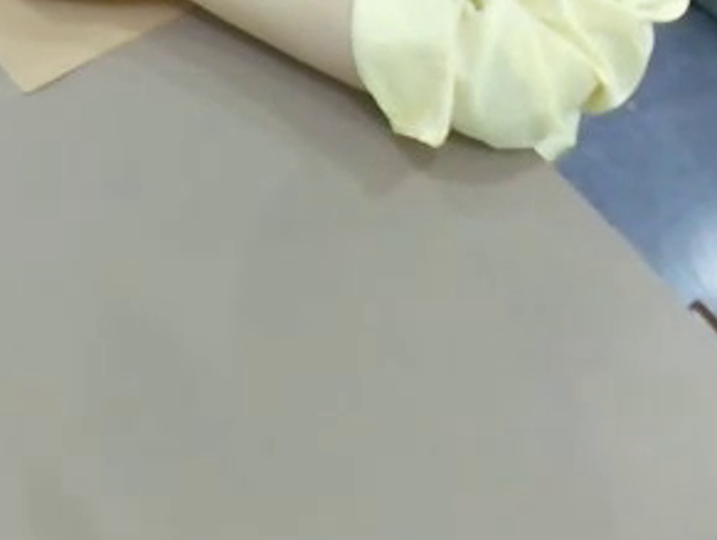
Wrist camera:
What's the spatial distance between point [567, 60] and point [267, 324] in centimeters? 24.9 centimeters.
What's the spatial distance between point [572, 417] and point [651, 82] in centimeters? 163.6 centimeters.
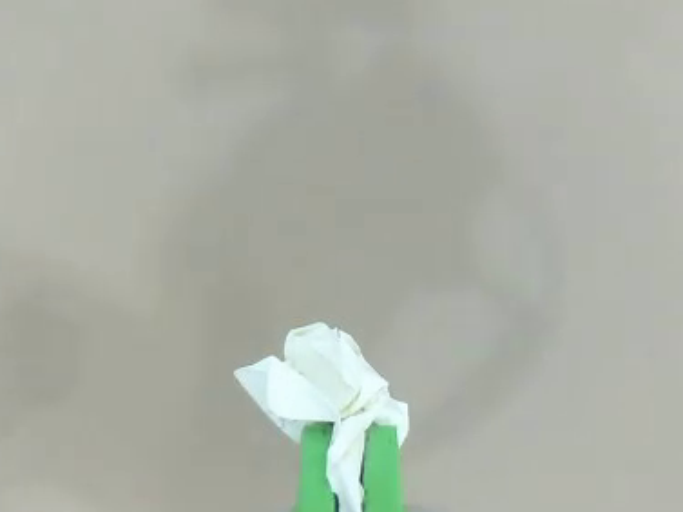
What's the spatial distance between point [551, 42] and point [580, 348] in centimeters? 14.5 centimeters.
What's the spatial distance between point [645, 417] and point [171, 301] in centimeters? 24.8 centimeters.
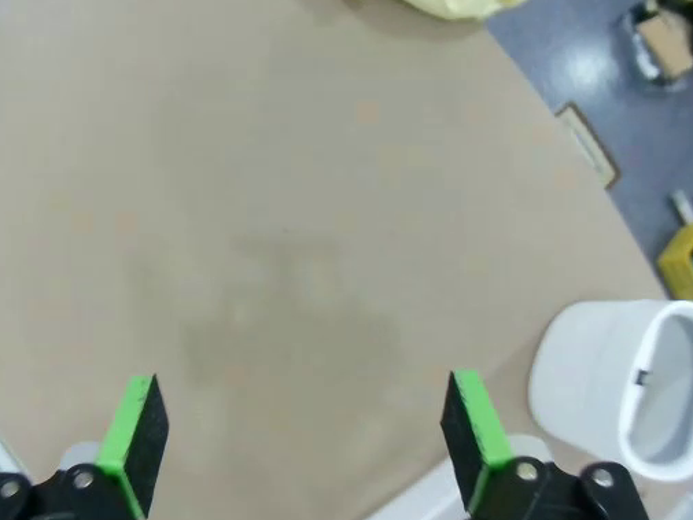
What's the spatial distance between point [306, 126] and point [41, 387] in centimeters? 31.8 centimeters.
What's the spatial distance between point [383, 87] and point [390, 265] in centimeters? 15.6 centimeters.
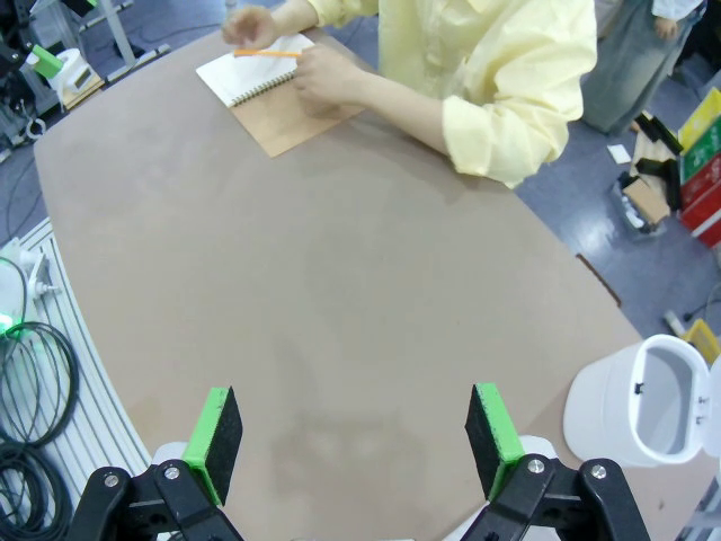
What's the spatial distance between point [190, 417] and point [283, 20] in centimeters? 66.2 centimeters.
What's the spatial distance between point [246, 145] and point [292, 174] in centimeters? 9.3 centimeters.
